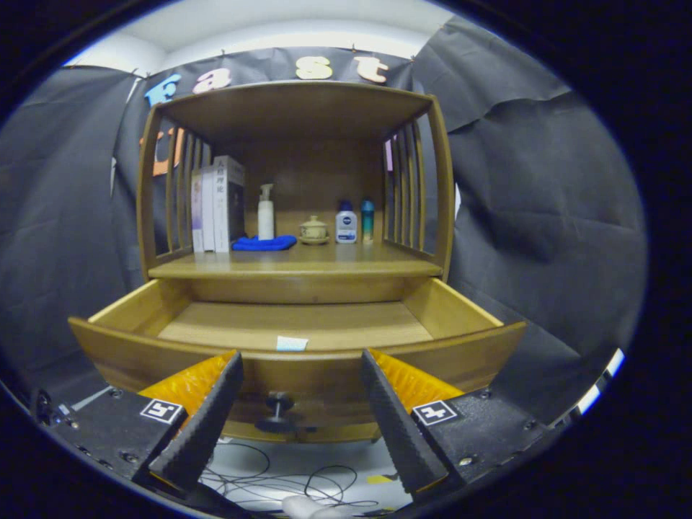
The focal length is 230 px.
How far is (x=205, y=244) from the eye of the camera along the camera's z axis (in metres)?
0.48

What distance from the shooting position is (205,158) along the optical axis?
539 mm

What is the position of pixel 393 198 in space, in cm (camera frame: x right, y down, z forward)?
(13.4, -18.6, 59.9)

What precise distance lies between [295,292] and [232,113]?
47.6 centimetres

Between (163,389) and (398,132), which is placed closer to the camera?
(163,389)

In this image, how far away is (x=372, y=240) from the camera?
0.70 metres

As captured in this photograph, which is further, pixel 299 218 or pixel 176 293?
pixel 299 218

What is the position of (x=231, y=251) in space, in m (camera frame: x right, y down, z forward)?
(-0.269, -0.024, 0.501)

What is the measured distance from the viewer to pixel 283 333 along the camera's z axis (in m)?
0.36

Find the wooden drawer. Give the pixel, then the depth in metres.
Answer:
[300,328], 0.385 metres

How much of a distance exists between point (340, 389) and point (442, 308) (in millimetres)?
258

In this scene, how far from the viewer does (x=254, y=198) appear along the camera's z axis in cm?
62.9

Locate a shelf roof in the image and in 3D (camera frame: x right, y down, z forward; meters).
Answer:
(293, 108), at (-0.094, -0.376, 0.387)

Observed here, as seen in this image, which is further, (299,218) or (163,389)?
(299,218)

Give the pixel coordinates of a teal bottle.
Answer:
(367, 220)

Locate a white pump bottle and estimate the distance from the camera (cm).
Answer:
[266, 214], 59.7 cm

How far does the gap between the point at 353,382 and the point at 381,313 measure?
1.024 feet

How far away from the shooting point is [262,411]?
0.459 ft

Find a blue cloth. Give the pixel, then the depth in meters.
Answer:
[264,244], 0.524 meters

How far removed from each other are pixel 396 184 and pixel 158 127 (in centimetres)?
57.9

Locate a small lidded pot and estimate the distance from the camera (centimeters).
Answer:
[313,231], 60.7 centimeters

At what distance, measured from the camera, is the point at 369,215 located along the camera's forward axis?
0.68 m

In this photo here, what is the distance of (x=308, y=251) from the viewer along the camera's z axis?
53.2 cm
